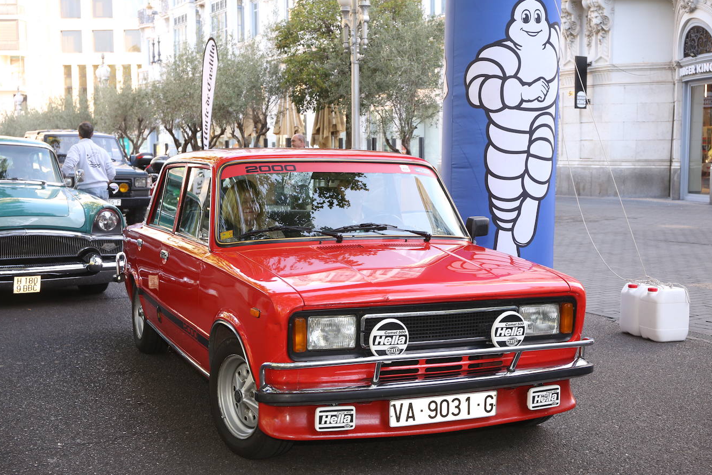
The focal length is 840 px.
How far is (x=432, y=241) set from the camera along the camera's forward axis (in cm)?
495

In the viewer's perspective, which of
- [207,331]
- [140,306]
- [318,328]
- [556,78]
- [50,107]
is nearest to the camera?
[318,328]

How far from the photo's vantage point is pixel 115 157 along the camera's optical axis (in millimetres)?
19194

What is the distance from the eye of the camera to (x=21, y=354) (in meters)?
6.51

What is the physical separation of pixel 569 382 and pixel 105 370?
333 cm

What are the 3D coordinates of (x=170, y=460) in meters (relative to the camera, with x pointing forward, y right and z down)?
(4.18, -0.92, 1.11)

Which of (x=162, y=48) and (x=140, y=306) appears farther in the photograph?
(x=162, y=48)

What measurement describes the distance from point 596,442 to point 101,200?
6721 millimetres

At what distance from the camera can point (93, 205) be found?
924 cm

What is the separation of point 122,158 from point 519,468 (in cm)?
1675

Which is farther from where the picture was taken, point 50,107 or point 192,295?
point 50,107

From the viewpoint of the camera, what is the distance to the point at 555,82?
802 centimetres

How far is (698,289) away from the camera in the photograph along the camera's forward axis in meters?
9.21

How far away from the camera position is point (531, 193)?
7943mm

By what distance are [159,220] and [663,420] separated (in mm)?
3596

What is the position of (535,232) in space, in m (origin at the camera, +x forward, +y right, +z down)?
(8.03, 1.72, -0.05)

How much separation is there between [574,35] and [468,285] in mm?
23241

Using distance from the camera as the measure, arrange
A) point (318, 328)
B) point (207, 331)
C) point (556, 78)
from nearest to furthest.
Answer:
point (318, 328)
point (207, 331)
point (556, 78)

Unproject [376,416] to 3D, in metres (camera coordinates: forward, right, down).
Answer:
(3.83, 0.09, 0.82)

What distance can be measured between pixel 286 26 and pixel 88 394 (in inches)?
978

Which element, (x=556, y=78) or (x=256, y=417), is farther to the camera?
(x=556, y=78)

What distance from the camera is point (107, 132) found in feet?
156

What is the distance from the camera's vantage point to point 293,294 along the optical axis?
372 centimetres
